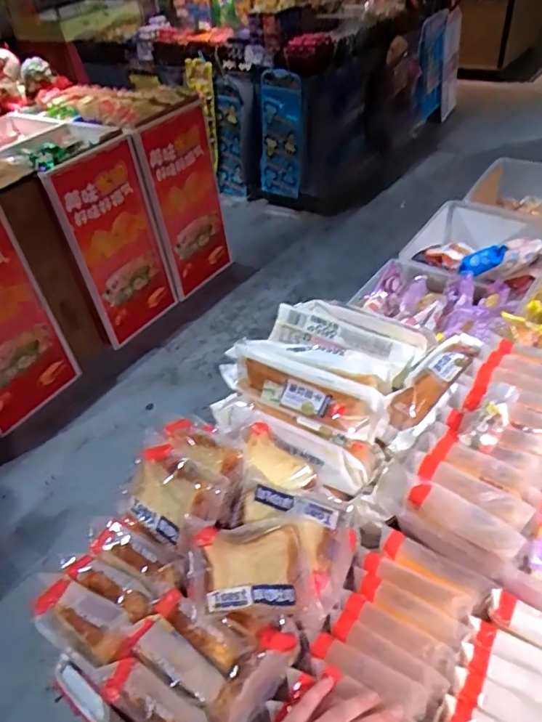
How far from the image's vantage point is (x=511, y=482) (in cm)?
55.5

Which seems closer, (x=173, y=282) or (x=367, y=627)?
(x=367, y=627)

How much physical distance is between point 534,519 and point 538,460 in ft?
0.253

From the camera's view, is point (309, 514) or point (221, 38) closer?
point (309, 514)

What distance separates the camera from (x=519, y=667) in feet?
1.620

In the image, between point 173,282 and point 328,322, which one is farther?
point 173,282

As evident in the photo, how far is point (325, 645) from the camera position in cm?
53.7

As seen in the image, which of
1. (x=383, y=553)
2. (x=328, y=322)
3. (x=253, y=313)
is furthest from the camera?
(x=253, y=313)

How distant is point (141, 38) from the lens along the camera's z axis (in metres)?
2.305

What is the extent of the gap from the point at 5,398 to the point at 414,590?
149.3cm

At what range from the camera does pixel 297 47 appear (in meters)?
2.396

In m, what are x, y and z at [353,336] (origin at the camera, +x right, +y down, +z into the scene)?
(0.123, -0.036, 0.770)

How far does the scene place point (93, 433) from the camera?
1696 mm

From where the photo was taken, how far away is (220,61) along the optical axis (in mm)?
2429

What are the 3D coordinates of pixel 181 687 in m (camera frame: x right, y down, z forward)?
(-0.086, 0.316, 0.500)

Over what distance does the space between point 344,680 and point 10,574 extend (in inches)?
57.64

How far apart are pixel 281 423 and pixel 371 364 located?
15.1cm

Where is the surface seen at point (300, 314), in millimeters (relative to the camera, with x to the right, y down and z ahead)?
(46, -73, 808)

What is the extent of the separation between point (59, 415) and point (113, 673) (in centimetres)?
150.3

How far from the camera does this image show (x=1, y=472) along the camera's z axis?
1.654 m

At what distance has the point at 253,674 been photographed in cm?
50.8

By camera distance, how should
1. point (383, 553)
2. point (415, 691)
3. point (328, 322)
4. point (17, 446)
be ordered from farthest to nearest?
point (17, 446), point (328, 322), point (383, 553), point (415, 691)

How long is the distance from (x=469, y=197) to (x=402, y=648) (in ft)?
3.380
